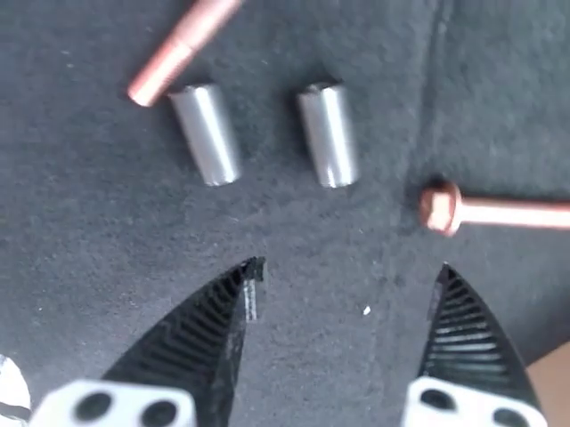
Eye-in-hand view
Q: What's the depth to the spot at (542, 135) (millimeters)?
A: ~170 mm
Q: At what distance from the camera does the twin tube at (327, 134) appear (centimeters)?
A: ~15.6 cm
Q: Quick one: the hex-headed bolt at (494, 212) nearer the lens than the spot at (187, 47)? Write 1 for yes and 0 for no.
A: 0
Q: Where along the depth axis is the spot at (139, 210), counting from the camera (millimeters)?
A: ~184 mm
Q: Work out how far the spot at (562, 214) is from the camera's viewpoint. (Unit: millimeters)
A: ~183 mm
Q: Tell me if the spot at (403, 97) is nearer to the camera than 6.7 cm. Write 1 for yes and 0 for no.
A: 0
